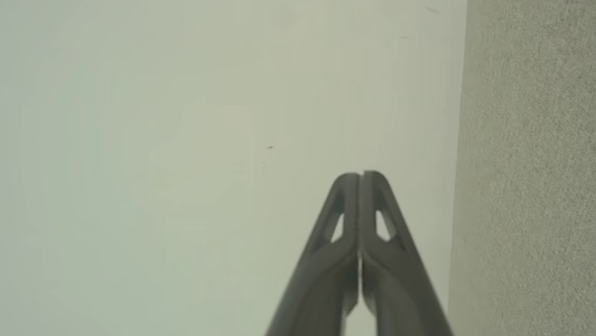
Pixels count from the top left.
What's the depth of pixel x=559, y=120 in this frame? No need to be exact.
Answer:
about 8 in
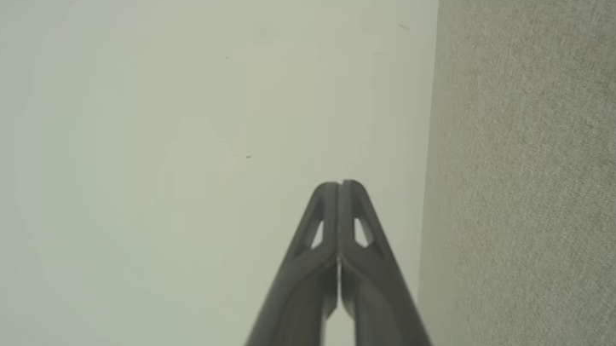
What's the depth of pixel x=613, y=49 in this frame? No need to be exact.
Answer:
about 6 in
